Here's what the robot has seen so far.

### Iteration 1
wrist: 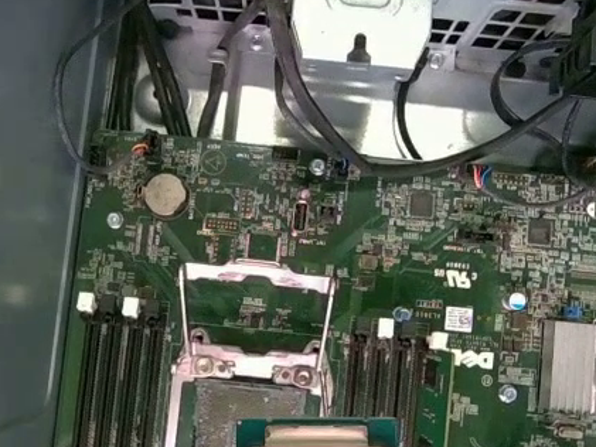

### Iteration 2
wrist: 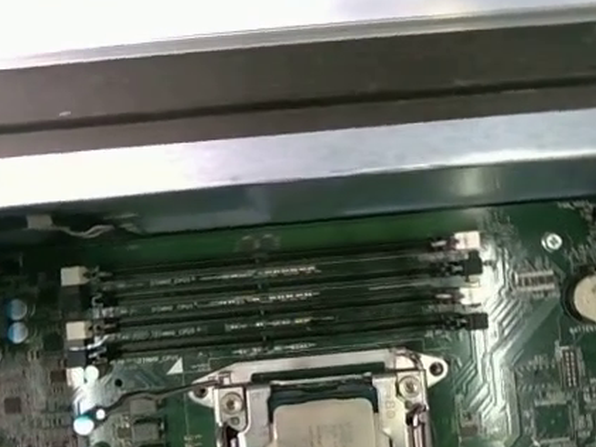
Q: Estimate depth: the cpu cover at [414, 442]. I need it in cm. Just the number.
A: 21
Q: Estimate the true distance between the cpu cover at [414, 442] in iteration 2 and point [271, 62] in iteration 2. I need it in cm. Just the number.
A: 18
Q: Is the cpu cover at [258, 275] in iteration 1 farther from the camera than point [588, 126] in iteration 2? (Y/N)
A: Y
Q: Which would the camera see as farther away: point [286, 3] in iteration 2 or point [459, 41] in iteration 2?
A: point [286, 3] in iteration 2
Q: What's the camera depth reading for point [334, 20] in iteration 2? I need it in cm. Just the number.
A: 26
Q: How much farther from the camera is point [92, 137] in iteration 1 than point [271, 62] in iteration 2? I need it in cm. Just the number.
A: 20
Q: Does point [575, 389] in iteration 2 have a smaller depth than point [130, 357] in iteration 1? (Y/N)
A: Y
